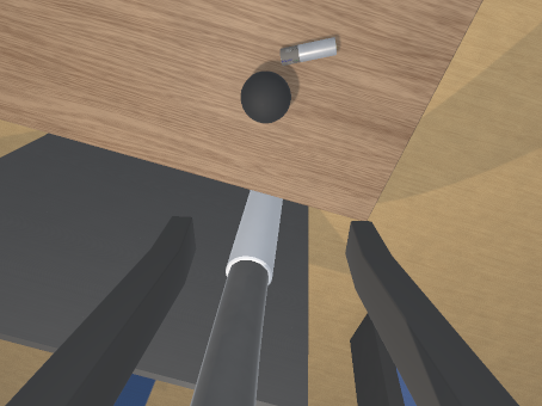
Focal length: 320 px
Input: Guess how far the battery located at x=308, y=51 is from the lens. Answer in metres.
Output: About 0.398 meters
Input: How far back from the lens is the ball located at x=265, y=97? Answer in metres.
Output: About 0.389 meters
Input: If I'm looking through this camera, how far away is the point at x=207, y=386? Answer in metres.
Output: About 0.379 meters
Input: What's the depth to the point at x=521, y=263? Answer in metres.
Output: About 1.345 meters
Input: Would the point at x=332, y=82 be more than 0.2 meters from the camera in this shot?
Output: Yes
Input: I want to know how far the battery located at x=308, y=51 is from the ball located at x=265, y=97. Answer in metres.
Output: About 0.081 meters
Input: Tell me whether the point at x=207, y=87 is closer to the camera than the point at x=439, y=238.
Output: Yes
Input: Which is farther out, the point at x=289, y=31 or the point at x=256, y=141?
Output: The point at x=256, y=141
